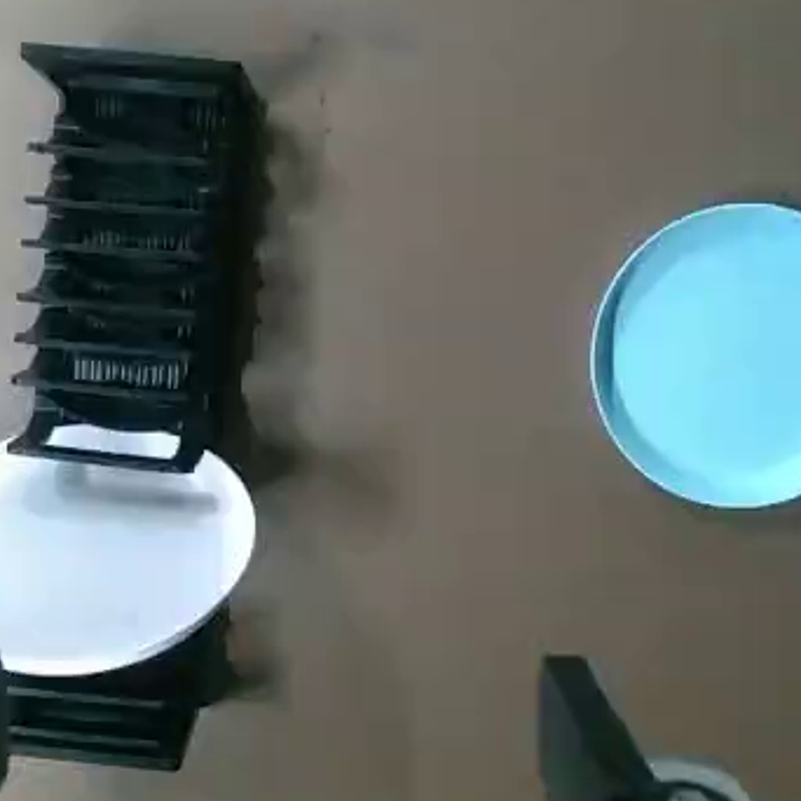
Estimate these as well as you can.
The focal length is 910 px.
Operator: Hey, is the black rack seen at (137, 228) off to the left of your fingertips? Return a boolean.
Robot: true
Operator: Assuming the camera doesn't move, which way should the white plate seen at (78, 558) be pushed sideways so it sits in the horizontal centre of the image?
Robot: right
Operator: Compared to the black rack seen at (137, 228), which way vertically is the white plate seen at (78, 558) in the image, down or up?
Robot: down
